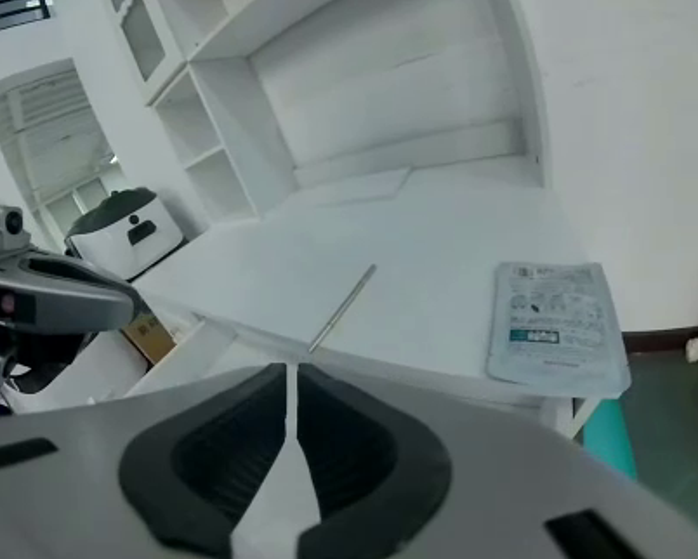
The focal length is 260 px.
How much distance separates the camera from point (103, 356)? Tell me briefly. -> Close to 86.4 cm.
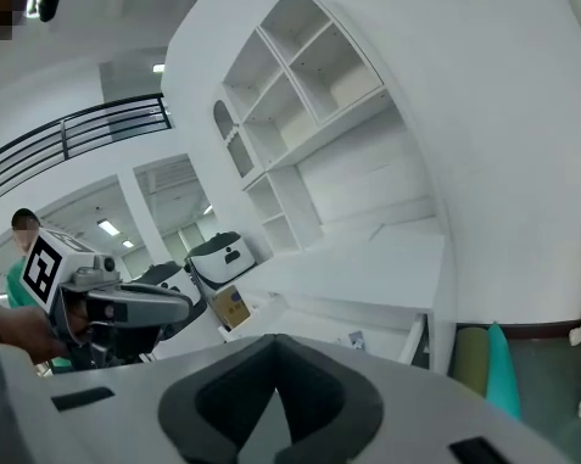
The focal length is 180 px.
How much distance separates the camera from point (373, 306)? Tell me briefly. -> Close to 40.0 cm.
